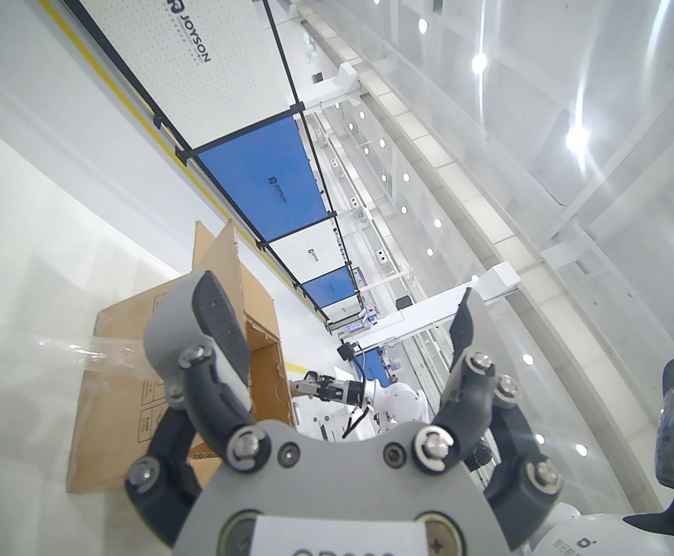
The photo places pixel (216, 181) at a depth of 2.50 metres.
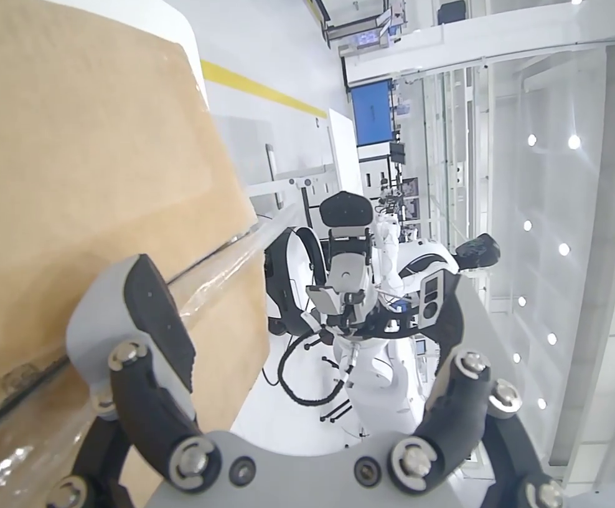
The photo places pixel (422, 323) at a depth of 0.28 metres.
